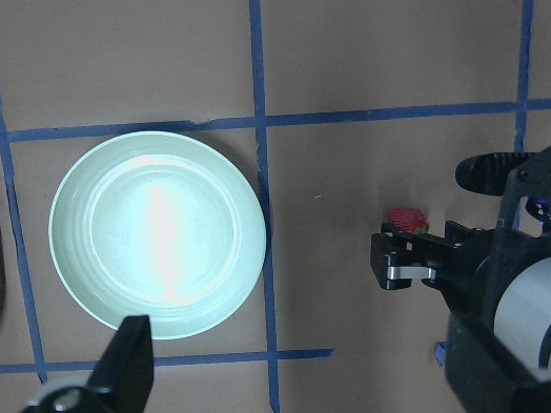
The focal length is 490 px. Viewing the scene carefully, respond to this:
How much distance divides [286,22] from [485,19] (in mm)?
175

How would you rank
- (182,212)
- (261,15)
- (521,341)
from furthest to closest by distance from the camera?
(182,212) > (261,15) > (521,341)

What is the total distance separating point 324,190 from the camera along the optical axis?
0.47 metres

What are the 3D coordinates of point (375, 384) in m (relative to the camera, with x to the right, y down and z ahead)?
(0.104, 0.185, 0.513)

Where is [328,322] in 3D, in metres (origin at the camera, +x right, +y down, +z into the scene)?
(0.053, 0.116, 0.496)

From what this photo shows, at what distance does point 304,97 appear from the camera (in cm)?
44.8

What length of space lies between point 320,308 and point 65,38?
1.135ft

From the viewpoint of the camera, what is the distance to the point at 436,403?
0.52m

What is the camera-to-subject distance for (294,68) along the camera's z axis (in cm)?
44.2

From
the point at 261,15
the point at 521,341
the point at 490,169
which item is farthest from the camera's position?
the point at 261,15

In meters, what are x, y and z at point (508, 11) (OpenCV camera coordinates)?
(0.205, -0.172, 0.438)

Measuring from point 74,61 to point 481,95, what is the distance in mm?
368

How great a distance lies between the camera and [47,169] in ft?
1.49

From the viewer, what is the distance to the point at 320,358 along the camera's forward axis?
0.51 m

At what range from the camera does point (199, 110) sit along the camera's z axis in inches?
17.61

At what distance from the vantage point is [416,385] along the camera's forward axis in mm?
515

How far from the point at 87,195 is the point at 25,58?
0.438ft

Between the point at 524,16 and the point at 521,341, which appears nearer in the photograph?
the point at 521,341

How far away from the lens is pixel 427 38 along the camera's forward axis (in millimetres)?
440

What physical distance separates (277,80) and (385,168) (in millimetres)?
130

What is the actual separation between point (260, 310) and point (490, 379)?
0.38 metres

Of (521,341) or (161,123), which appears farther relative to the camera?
(161,123)
